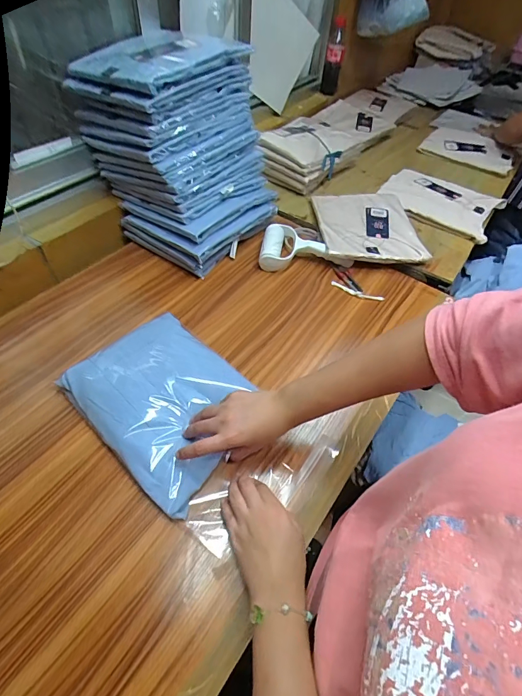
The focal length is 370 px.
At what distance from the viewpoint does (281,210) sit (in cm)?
88.6

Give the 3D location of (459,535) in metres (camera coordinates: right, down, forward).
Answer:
(0.110, 0.104, 0.203)

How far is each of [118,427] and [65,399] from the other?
0.110 m

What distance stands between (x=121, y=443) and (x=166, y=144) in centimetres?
48.3

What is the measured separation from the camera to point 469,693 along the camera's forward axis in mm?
149

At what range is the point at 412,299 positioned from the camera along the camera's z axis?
2.377 ft

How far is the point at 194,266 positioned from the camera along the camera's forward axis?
0.703m

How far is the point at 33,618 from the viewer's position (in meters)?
0.383

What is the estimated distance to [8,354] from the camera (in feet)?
1.910

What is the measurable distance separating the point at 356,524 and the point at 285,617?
102mm

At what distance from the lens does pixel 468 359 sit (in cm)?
32.4

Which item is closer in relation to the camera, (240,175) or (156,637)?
(156,637)

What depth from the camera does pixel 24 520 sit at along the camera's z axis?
0.437m

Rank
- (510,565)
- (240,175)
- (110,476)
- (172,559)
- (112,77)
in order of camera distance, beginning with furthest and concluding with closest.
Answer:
(240,175), (112,77), (110,476), (172,559), (510,565)

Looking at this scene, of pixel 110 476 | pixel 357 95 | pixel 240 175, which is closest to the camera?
pixel 110 476

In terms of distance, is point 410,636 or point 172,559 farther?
point 172,559

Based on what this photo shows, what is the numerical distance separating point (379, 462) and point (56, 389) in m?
0.841

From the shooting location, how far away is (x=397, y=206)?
87.9cm

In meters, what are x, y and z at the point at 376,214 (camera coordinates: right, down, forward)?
(0.269, -0.310, 0.850)

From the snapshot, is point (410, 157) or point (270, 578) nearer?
point (270, 578)

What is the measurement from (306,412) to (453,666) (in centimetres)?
28.5

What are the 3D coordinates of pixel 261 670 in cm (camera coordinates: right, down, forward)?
(0.0, 26.1, 29.7)

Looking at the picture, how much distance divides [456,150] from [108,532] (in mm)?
1363
